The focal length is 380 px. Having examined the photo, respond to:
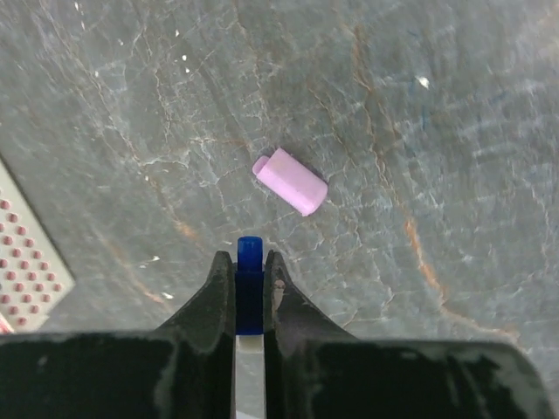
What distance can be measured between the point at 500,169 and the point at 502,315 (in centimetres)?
10.2

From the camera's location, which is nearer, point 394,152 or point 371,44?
point 371,44

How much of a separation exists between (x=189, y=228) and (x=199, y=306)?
0.700 ft

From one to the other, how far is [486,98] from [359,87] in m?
0.058

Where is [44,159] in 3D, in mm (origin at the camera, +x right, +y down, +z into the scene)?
(-202, -43, 312)

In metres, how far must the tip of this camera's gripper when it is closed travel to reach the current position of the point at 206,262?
0.173

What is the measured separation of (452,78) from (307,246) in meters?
0.136

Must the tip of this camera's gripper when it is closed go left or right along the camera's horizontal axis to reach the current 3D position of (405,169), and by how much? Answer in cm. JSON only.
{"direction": "right", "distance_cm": 7.9}

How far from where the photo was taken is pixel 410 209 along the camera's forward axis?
223mm

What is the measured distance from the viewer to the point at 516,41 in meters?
0.163

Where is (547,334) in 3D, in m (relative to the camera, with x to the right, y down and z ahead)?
(0.162, 0.076, 0.237)

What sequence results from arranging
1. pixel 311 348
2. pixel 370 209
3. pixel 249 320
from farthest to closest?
pixel 370 209, pixel 249 320, pixel 311 348

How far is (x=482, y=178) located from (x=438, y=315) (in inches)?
4.13

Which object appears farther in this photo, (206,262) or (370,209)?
(206,262)

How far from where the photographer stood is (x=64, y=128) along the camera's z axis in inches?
11.19

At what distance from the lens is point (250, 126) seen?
0.228 m

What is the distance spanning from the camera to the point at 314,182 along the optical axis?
22.2cm

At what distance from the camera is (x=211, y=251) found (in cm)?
30.2

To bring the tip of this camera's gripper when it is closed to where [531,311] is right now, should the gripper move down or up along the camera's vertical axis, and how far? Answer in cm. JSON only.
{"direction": "down", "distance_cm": 4.2}

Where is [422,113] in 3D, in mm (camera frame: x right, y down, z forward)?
(71, -48, 192)

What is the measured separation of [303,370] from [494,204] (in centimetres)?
20.4

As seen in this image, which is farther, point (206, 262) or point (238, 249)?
point (206, 262)

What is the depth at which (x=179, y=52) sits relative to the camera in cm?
21.7

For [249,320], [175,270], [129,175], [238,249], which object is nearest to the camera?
[249,320]

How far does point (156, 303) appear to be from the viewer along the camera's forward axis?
1.227 ft

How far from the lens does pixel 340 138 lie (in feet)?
0.699

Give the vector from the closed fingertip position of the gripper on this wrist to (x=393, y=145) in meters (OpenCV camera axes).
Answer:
(0.071, -0.053, 0.057)
